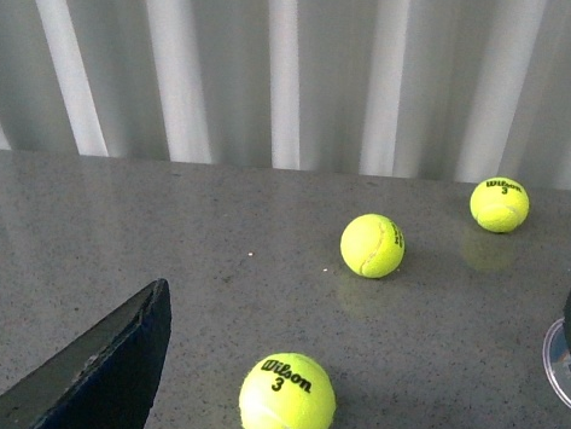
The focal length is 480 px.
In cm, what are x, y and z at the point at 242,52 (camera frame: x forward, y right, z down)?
(65.0, -5.8, -21.9)

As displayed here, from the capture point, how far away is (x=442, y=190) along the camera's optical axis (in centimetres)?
67.8

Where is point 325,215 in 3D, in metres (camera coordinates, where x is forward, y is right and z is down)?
(0.616, 0.051, 0.001)

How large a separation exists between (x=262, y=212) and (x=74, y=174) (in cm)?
28.3

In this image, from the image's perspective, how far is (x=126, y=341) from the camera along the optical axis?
82 millimetres

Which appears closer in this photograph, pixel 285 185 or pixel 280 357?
pixel 280 357

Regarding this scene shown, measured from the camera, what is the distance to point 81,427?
0.238 ft

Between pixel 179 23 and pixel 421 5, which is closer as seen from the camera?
pixel 421 5

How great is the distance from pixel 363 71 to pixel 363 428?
1.464ft

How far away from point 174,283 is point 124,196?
199 mm

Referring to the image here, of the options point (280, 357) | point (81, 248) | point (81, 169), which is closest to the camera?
point (280, 357)

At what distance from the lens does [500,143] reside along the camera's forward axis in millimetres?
646

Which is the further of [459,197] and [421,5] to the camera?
[459,197]

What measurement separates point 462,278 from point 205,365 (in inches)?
11.16

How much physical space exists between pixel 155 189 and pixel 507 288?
46.0 centimetres

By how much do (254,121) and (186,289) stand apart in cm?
30.2

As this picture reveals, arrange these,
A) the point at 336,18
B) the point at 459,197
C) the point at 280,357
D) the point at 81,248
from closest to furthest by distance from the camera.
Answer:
1. the point at 280,357
2. the point at 81,248
3. the point at 336,18
4. the point at 459,197

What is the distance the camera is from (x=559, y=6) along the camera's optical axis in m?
0.552

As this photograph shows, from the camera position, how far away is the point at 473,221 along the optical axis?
608mm

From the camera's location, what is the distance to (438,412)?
377 millimetres

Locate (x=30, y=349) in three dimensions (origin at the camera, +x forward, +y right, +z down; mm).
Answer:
(430, -218, 116)

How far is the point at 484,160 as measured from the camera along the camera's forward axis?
66.9 centimetres

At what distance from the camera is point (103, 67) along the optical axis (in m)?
0.667
